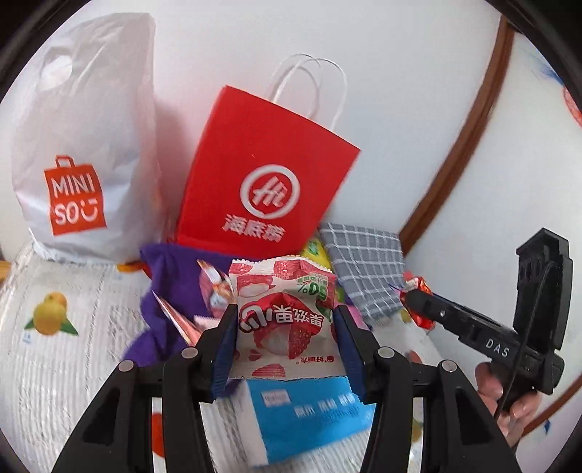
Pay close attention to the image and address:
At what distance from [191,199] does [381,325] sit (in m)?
0.44

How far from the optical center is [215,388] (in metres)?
0.06

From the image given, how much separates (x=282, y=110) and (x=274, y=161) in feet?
0.23

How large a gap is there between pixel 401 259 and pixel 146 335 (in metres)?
0.69

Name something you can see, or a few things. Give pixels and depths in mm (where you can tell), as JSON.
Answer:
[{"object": "fruit-print bedsheet", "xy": [55, 345]}, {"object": "white plastic Miniso bag", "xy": [80, 163]}, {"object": "purple towel", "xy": [175, 280], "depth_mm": 290}, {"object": "blue tissue pack", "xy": [309, 411], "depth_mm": 174}, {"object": "grey checked pillow", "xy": [364, 262], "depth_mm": 527}]

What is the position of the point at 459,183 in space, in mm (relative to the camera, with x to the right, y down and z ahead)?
(575, -229, 553)

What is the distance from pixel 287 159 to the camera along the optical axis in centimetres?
28.2

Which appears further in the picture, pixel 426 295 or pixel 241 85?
pixel 241 85

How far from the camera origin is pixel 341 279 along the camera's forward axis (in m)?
0.44

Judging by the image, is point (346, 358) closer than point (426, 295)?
Yes

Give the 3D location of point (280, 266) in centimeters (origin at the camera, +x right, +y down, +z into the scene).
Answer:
(-0.3, 0.7, 11.7)

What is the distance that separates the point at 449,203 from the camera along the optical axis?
1.940 feet

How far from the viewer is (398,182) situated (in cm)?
55.6

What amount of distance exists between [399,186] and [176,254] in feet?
1.93

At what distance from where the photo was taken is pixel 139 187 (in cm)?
21.0

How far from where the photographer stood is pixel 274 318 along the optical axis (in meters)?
0.10

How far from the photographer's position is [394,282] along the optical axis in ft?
1.88

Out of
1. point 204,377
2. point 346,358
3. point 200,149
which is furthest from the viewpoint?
point 200,149
